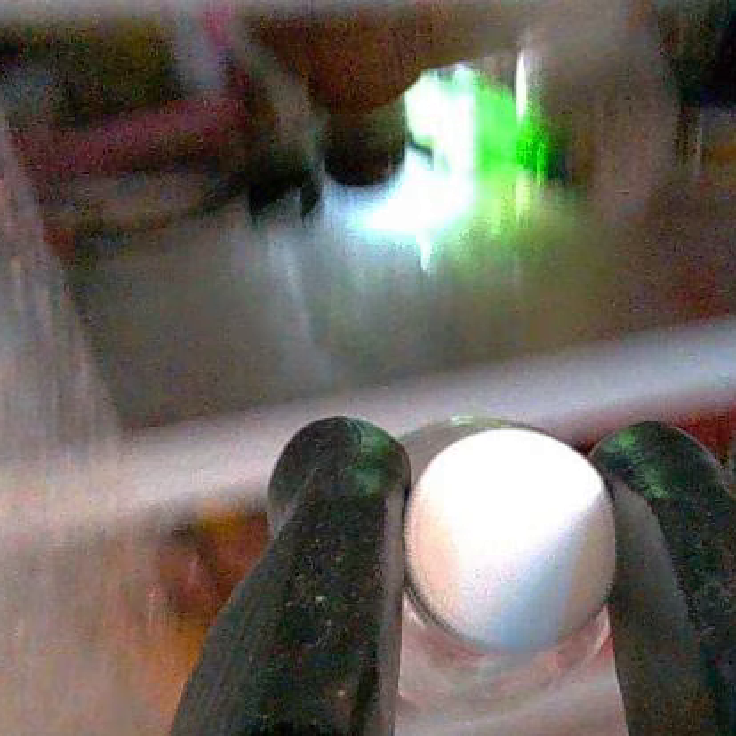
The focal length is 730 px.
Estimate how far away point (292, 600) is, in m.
0.063
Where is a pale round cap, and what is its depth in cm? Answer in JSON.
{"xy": [509, 520], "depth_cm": 8.7}
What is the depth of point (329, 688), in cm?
5.8
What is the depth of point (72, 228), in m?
0.426
